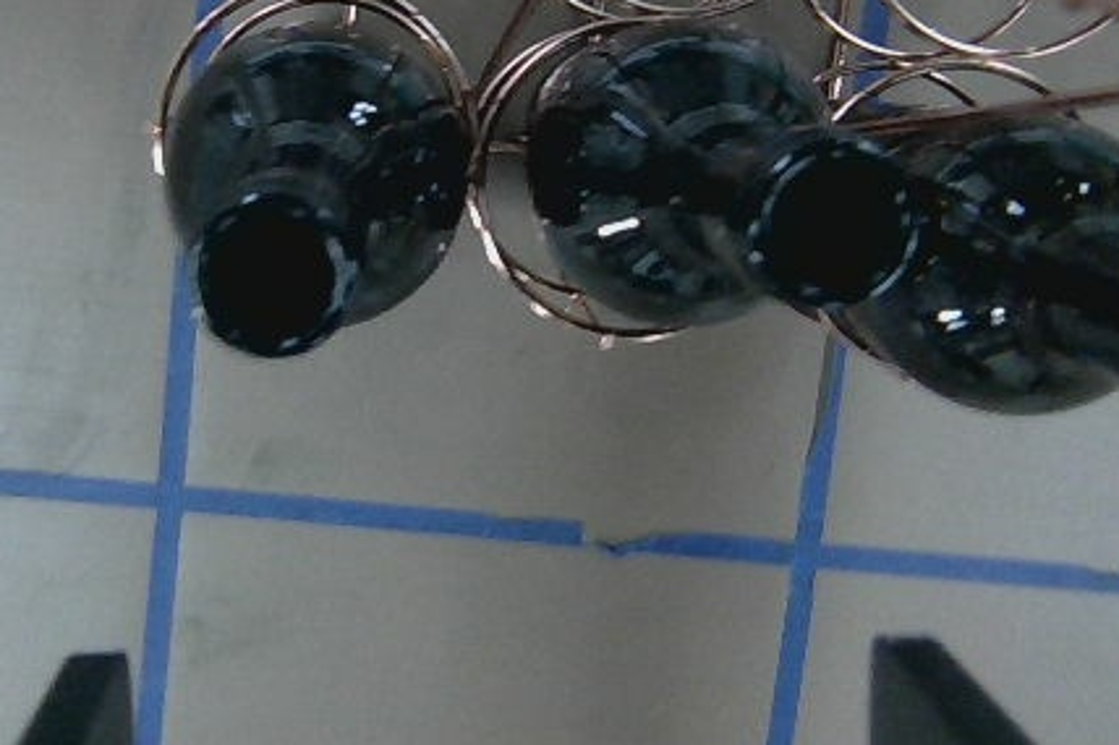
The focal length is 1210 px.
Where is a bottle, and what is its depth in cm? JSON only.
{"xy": [696, 184], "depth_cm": 23.8}
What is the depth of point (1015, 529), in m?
0.45
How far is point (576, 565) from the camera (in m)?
0.45
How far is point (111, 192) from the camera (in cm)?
43.6
